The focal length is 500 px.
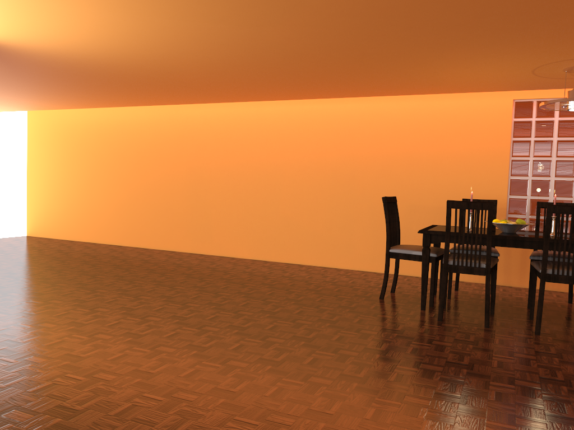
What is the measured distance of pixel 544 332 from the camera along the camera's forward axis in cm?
310

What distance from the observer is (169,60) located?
3.53 meters

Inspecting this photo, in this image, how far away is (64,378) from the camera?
2120 mm

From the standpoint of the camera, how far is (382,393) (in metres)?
2.09

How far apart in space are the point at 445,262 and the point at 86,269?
3.29 m

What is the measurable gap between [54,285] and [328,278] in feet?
7.73

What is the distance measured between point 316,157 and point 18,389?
3848 millimetres

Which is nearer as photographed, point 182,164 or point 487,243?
point 487,243

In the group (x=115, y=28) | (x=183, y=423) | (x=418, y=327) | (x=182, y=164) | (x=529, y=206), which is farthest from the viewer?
(x=182, y=164)

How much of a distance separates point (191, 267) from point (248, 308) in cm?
171

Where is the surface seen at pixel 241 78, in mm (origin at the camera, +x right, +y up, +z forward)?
(-370, 1110, 4024)

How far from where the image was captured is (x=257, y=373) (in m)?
2.25

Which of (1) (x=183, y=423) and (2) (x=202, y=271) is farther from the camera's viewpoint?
(2) (x=202, y=271)

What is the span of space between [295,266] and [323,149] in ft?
4.20

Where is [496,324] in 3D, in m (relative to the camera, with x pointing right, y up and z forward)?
(1.37, -0.72, 3.25)

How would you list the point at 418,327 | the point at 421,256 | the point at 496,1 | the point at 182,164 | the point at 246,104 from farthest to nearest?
1. the point at 182,164
2. the point at 246,104
3. the point at 421,256
4. the point at 418,327
5. the point at 496,1

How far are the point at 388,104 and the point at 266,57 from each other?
2.01 metres

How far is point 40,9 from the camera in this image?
2.55 m

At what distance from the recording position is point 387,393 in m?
2.08

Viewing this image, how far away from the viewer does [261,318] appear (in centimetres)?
319

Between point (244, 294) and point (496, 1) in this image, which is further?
point (244, 294)

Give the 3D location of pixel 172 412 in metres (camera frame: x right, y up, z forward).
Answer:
(-0.42, -0.73, 1.84)

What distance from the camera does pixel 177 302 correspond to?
140 inches
